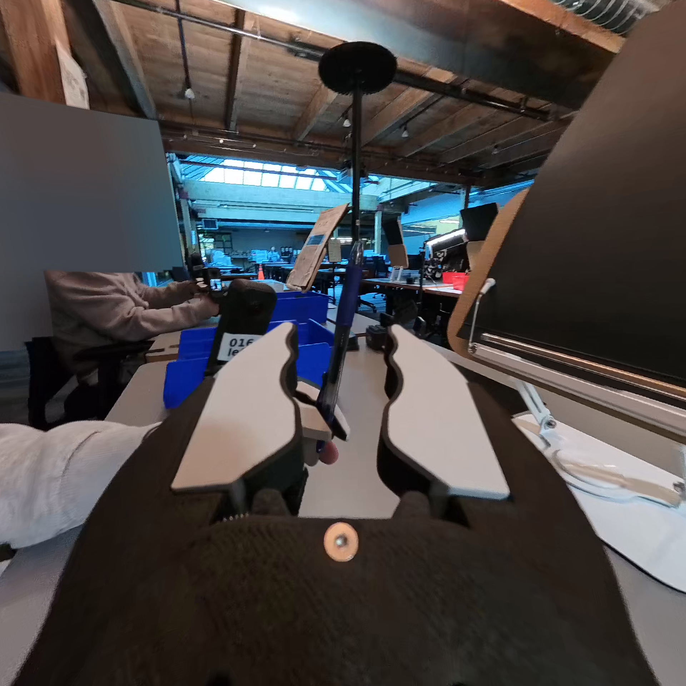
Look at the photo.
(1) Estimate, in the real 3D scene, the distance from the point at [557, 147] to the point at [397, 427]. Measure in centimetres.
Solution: 46.7 centimetres
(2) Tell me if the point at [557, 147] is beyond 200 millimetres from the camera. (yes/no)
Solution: yes
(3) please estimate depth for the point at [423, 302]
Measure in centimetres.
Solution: 257.1 centimetres
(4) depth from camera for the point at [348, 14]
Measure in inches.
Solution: 75.2 inches
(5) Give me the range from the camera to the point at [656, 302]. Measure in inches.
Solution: 9.0 inches
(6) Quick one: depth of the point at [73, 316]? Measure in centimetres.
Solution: 83.8 centimetres
